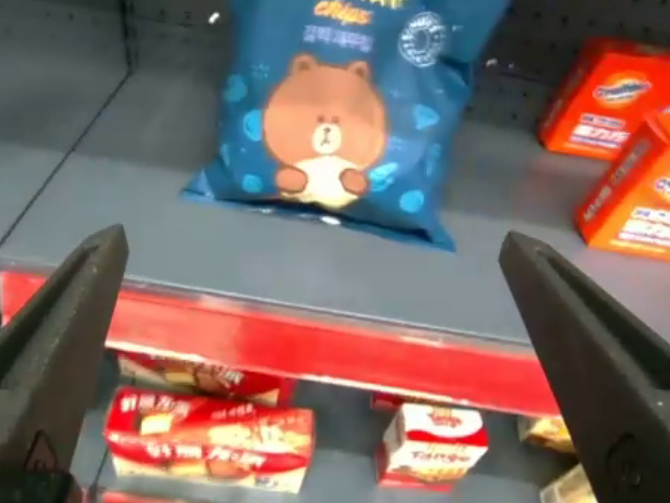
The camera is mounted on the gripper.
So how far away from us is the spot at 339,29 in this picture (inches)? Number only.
12.8
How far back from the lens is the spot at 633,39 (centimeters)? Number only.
49.6
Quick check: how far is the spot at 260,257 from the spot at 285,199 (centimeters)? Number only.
4.9
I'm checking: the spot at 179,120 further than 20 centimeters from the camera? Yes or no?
Yes
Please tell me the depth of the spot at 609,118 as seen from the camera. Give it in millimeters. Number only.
496
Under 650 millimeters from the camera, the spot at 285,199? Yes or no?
Yes
